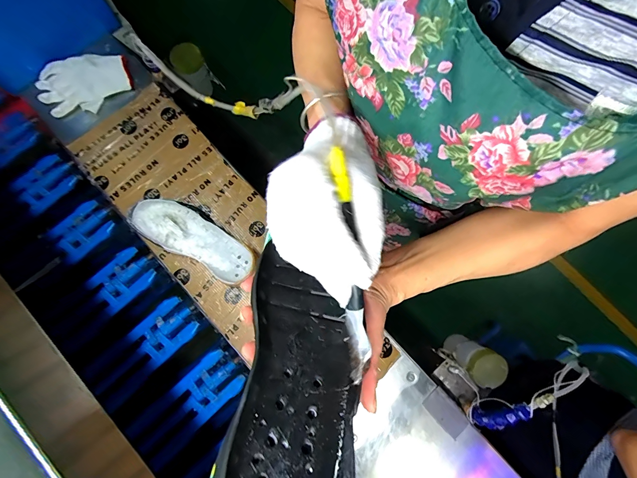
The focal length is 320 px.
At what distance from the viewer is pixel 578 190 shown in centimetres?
23.0

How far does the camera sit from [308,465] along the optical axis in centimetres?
20.7

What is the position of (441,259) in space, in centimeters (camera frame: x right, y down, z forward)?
(12.5, 2.1, 32.1)

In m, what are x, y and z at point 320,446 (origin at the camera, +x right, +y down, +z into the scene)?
(0.002, 0.141, 0.214)

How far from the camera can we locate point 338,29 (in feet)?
0.752

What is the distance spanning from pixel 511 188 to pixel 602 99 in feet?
0.215

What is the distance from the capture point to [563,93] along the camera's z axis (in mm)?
183

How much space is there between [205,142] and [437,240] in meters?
0.556

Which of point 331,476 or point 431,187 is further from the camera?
point 431,187

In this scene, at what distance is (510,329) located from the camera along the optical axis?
133.4 centimetres

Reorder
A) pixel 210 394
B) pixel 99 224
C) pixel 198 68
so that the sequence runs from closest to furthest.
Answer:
1. pixel 210 394
2. pixel 99 224
3. pixel 198 68

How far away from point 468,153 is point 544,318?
1472mm

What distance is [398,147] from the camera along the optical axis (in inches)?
10.10

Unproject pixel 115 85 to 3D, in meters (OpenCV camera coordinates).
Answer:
(-0.455, -0.343, 0.708)

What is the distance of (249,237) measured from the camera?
648 millimetres

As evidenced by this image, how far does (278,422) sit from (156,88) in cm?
76.7

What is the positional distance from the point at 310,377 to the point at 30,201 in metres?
0.792

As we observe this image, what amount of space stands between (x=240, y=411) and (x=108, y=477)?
56.9cm

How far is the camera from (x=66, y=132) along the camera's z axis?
0.683 meters

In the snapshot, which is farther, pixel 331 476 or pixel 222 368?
pixel 222 368

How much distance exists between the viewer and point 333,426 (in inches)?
8.76

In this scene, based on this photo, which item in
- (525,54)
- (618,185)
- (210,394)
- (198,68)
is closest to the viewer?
(525,54)

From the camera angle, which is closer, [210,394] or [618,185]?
[618,185]
